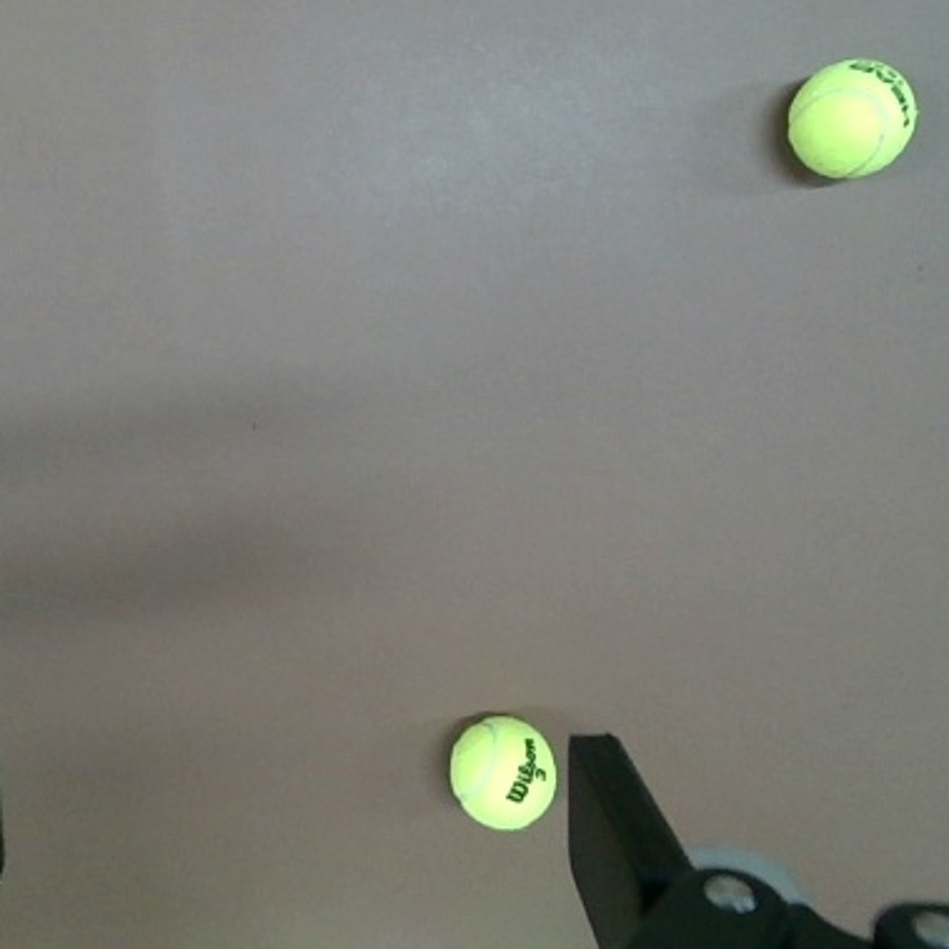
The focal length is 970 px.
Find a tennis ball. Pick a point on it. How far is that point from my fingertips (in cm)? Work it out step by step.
Where the fingertips would meet: pixel (285, 752), depth ≈ 16.4 cm
Tennis ball: pixel (852, 113), depth ≈ 54.3 cm
Forward = object depth − fingertip depth = 54.3 − 16.4 = 37.9 cm
Right of the fingertips ≈ 29.5 cm
Down from the fingertips ≈ -22.1 cm
Straight-line distance = √(forward² + right² + down²) = √(37.9² + 29.5² + (-22.1)²) = 52.9 cm
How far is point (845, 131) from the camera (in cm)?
54.8
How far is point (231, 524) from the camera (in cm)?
63.6
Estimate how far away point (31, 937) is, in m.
0.684
